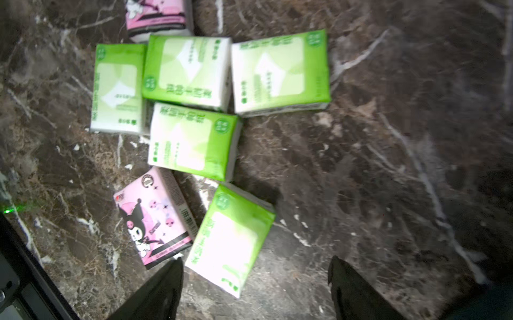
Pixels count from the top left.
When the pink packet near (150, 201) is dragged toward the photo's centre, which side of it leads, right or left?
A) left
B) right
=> B
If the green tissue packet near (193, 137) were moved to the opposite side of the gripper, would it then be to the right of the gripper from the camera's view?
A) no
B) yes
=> B
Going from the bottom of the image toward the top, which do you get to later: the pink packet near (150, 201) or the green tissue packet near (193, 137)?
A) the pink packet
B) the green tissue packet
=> B
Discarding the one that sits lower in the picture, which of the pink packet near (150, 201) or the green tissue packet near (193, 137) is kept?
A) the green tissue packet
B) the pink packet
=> A
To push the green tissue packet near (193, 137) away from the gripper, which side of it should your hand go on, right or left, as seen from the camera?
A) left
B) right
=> B
